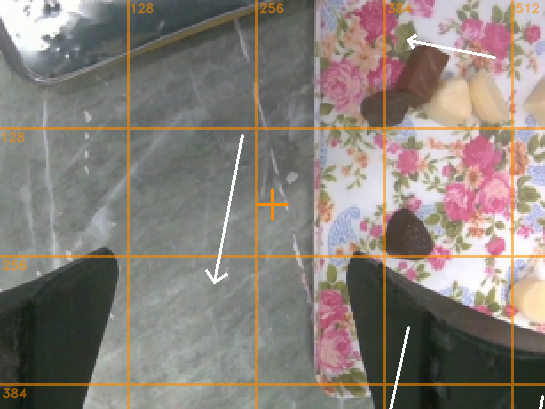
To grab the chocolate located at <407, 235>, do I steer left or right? right
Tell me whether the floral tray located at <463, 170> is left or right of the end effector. right
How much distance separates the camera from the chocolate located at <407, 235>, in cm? about 26.2 centimeters
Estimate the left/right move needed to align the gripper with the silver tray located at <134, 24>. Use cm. 5.9 centimeters left
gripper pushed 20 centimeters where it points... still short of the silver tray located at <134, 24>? no
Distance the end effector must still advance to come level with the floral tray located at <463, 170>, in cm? about 11.9 centimeters
